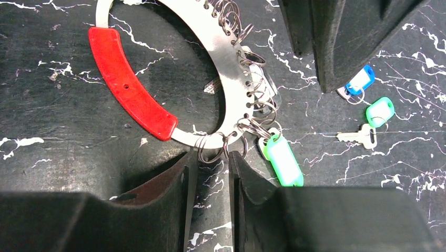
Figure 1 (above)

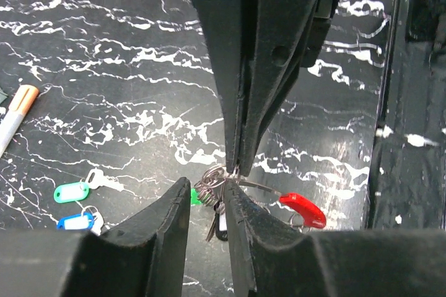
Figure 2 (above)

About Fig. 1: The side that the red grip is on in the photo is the left.
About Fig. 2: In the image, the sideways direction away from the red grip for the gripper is left.
